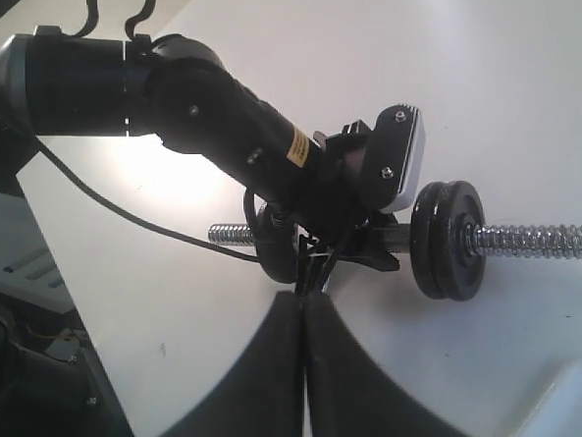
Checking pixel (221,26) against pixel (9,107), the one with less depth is pixel (9,107).
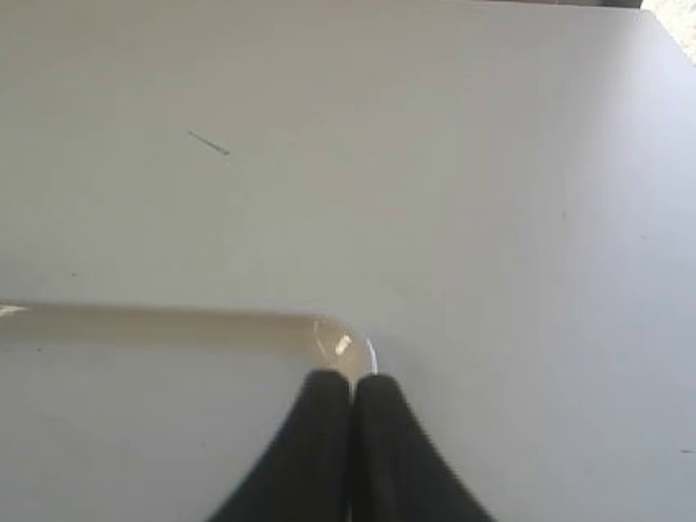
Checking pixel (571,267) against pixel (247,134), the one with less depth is pixel (571,267).
